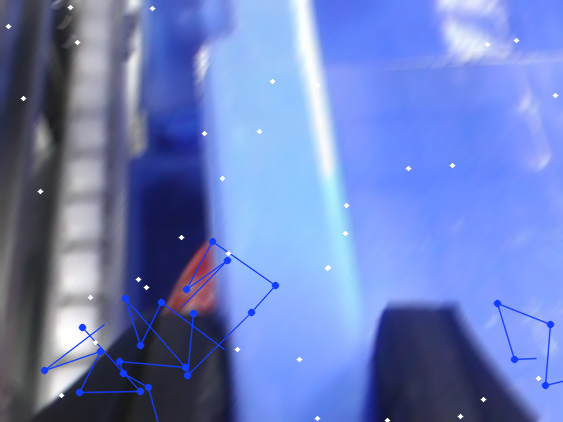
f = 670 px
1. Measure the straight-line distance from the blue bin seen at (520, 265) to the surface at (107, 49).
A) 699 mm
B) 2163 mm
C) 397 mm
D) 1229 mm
C)
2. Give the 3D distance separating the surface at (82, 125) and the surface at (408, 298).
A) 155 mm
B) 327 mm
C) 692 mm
B)
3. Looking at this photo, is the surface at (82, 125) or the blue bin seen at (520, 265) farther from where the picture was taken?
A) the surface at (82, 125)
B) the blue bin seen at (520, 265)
A)
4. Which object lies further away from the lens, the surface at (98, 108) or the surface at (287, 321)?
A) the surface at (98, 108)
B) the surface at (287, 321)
A)
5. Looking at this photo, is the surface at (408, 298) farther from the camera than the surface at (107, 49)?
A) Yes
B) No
B)
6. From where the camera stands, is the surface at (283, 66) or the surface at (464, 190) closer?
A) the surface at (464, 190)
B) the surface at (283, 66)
B)
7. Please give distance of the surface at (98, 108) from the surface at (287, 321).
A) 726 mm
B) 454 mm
B)
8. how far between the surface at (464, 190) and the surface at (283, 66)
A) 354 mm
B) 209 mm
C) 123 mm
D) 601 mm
B)
